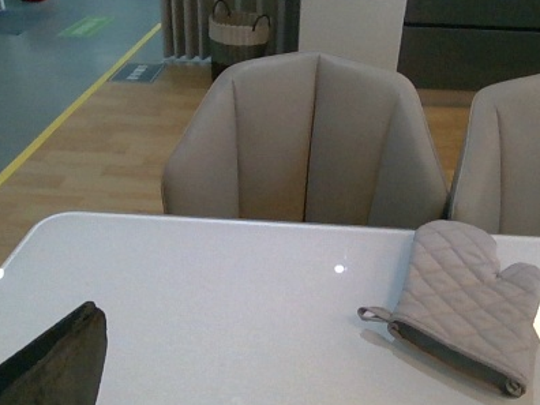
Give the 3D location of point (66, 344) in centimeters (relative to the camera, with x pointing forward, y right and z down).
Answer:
(8.4, -3.2, 2.2)

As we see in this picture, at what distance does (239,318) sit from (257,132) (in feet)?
1.372

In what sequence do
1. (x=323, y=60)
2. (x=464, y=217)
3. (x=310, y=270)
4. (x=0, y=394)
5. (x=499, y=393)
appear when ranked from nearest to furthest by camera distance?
1. (x=0, y=394)
2. (x=499, y=393)
3. (x=310, y=270)
4. (x=464, y=217)
5. (x=323, y=60)

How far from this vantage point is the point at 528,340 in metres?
0.534

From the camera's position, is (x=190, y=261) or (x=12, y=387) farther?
(x=190, y=261)

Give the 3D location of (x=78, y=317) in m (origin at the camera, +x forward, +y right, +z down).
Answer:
(0.092, -0.032, 0.019)

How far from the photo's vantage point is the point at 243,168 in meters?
0.964

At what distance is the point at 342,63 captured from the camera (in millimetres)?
918

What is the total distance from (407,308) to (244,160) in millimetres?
475

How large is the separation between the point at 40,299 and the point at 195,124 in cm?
39.0

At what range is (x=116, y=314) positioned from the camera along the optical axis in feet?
2.019

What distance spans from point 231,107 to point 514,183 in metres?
0.482

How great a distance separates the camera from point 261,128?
3.087ft

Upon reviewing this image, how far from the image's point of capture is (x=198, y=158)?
0.902 meters

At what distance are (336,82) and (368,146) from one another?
0.121m

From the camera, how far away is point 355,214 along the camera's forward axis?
95.9 cm

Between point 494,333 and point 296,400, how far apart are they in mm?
209

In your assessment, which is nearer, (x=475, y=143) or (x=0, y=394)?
(x=0, y=394)

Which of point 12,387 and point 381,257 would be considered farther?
point 381,257

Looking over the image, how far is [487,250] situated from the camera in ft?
2.200

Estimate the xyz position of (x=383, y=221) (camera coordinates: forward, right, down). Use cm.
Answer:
(91.5, 19.2, 3.2)

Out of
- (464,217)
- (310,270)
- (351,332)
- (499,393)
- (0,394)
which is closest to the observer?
(0,394)

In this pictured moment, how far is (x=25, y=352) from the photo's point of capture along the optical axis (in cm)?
8.3
